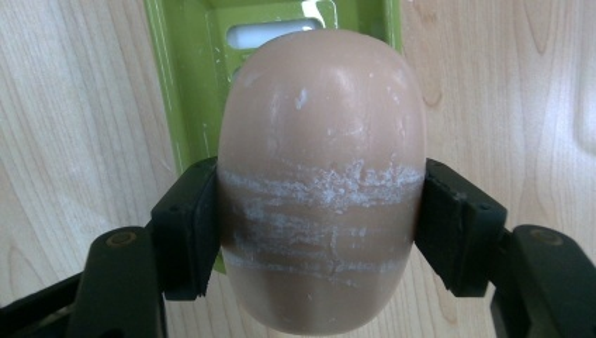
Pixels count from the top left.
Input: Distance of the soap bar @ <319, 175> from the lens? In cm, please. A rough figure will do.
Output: 6 cm
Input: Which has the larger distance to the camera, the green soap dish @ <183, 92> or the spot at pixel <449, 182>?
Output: The green soap dish @ <183, 92>
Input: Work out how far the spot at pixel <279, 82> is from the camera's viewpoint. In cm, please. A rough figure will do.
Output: 6 cm
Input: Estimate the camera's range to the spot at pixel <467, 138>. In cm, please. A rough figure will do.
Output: 17 cm
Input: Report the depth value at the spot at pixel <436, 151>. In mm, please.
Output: 164 mm
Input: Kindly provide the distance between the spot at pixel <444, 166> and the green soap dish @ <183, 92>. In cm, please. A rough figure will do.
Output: 9 cm
